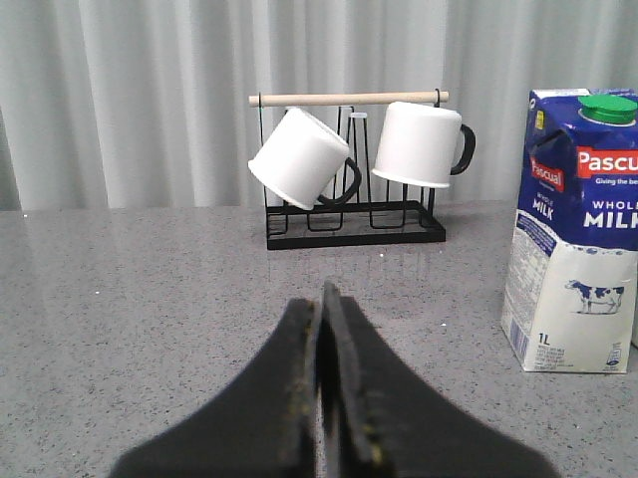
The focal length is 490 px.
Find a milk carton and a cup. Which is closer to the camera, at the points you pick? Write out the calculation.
Milk carton: pixel (570, 289), depth ≈ 34.0 cm
Cup: pixel (420, 134), depth ≈ 54.4 cm
Compare the depths: 34.0 < 54.4
Closer: milk carton
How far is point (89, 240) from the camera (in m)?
0.65
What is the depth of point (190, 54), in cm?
69.1
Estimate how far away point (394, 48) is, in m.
0.72
